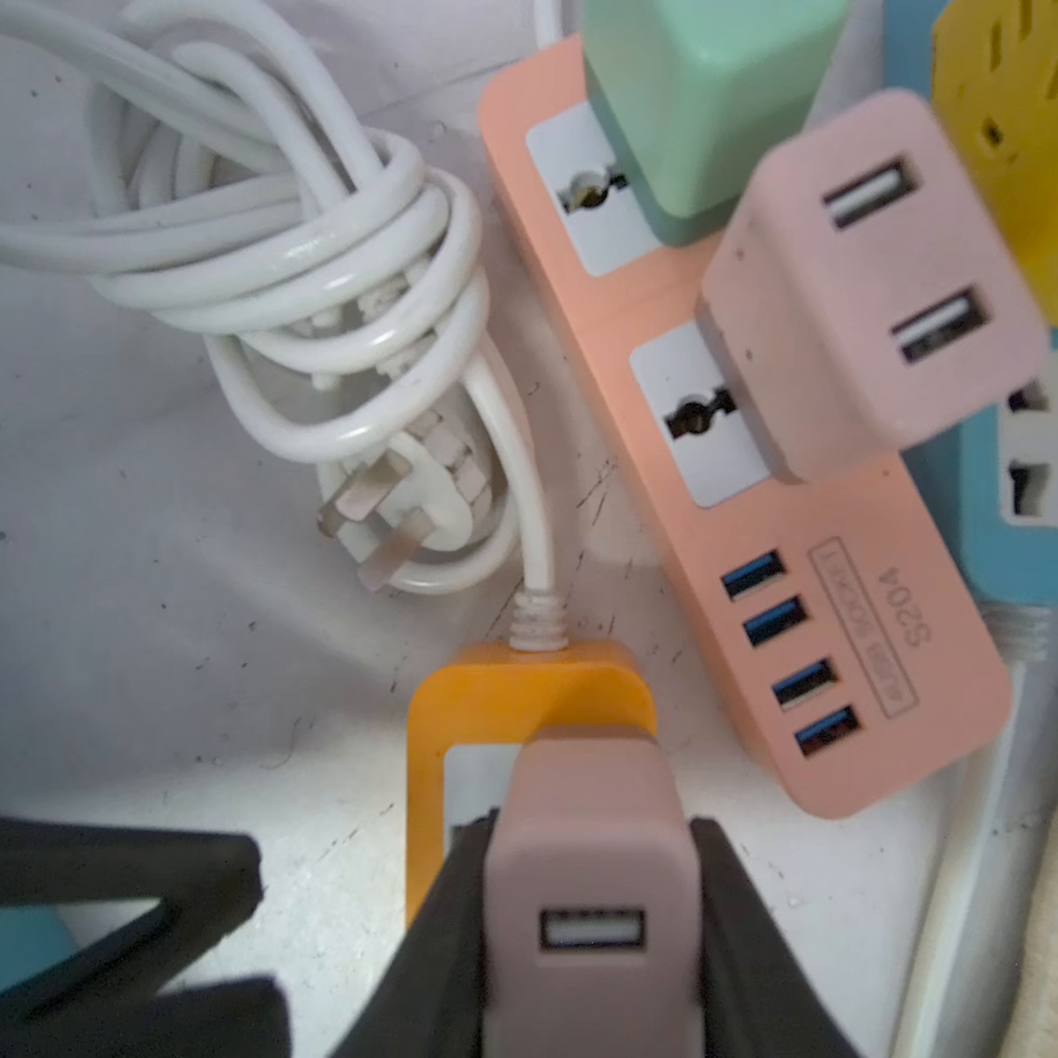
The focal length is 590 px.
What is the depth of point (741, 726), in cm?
13.1
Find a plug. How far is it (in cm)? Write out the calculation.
Pixel: (870, 317)
Edges: (777, 146), (931, 436)
Span in the image = sqrt((931 - 777)^2 + (436 - 146)^2) = 328 px
Actual span ≈ 4.0 cm
Depth = focal length * actual span / span in the image = 590 * 4.0 / 328 = 7.2 cm
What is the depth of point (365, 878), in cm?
14.3
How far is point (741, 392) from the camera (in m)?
0.12
